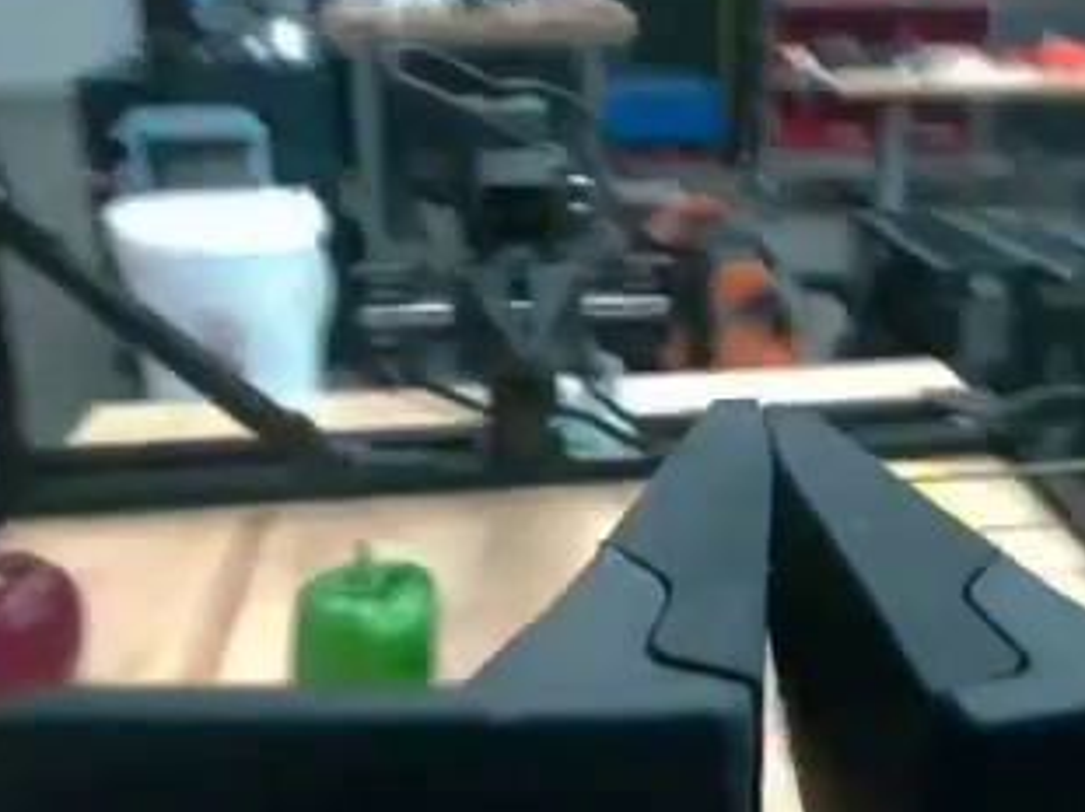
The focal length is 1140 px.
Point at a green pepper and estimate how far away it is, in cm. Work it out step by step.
Position in the image: (365, 607)
Endpoints: (295, 616), (435, 616)
Span in the image = 435 - 295 = 140 px
True span ~ 6.7 cm
Depth = focal length * true span / span in the image = 1140 * 6.7 / 140 = 54.6 cm
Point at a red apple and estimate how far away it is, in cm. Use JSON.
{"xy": [8, 610], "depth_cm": 55.5}
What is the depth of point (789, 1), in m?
4.44
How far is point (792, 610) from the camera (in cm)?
8.5
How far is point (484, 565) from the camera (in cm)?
72.2
